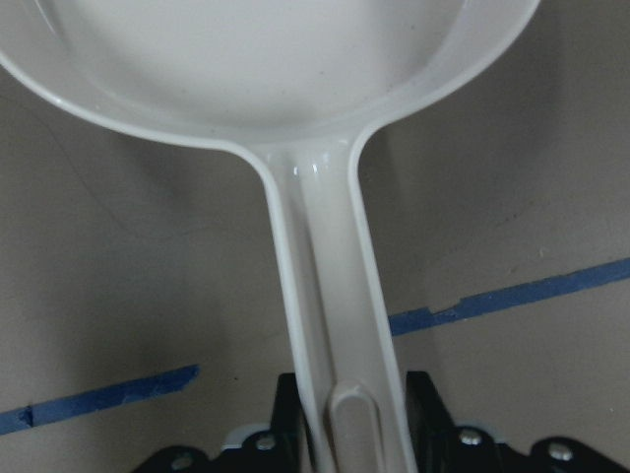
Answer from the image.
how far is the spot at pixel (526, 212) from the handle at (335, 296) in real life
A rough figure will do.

About 123 millimeters.

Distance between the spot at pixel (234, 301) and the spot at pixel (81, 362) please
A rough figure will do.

Best guess: 74 millimeters.

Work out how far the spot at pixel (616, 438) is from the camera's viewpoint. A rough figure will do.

The spot at pixel (616, 438) sits about 232 millimeters away.

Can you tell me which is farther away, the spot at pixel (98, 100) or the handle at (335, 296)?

The spot at pixel (98, 100) is farther.

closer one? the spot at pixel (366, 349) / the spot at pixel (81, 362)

That's the spot at pixel (366, 349).

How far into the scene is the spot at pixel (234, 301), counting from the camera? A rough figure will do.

Roughly 210 millimeters from the viewpoint.

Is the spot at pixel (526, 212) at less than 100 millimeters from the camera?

No

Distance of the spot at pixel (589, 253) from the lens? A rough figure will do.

About 223 millimeters from the camera.

